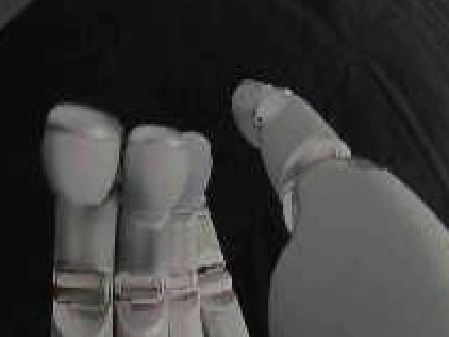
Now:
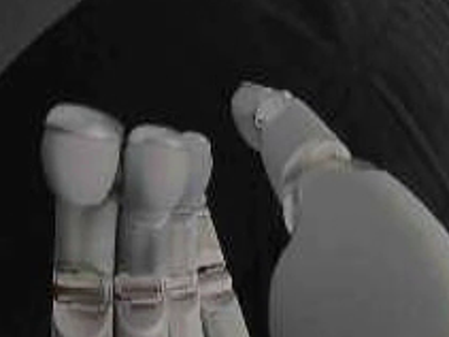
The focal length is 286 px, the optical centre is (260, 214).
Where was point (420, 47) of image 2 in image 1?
[419, 39]
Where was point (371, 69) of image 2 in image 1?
[370, 57]
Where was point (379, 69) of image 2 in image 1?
[378, 57]
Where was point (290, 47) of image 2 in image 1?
[289, 31]
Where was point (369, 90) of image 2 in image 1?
[367, 78]
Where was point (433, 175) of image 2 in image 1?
[429, 167]
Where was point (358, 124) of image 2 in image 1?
[356, 111]
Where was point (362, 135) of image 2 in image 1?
[362, 128]
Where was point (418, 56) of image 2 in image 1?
[417, 48]
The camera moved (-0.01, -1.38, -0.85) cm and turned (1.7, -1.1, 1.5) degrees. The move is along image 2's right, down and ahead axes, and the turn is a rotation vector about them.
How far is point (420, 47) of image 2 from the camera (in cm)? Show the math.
Match in image 1: (419, 39)
Lens distortion: too large to triangulate
Depth by eye ≈ 116.8 cm
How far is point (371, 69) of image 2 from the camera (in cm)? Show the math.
Match in image 1: (370, 57)
Lens distortion: too large to triangulate
Depth by eye ≈ 93.6 cm
